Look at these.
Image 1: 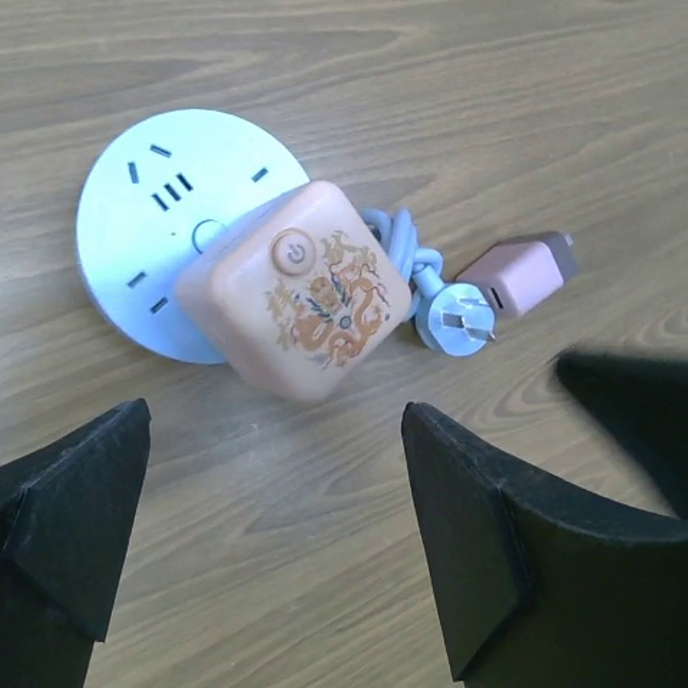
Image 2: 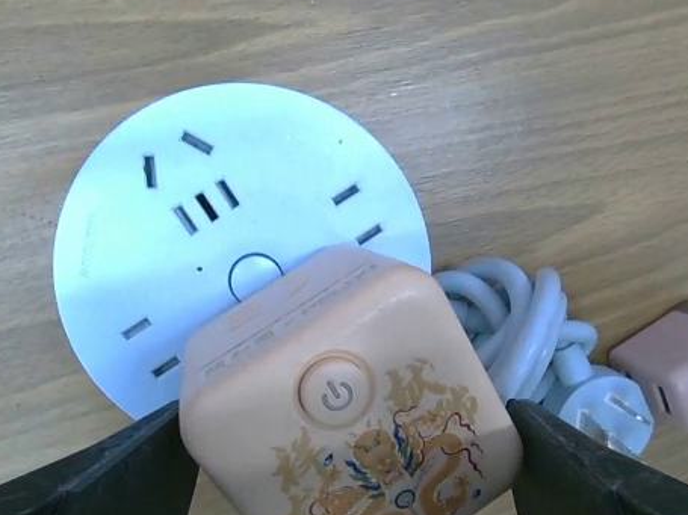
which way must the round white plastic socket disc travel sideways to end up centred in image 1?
right
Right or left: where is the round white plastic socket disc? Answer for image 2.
left
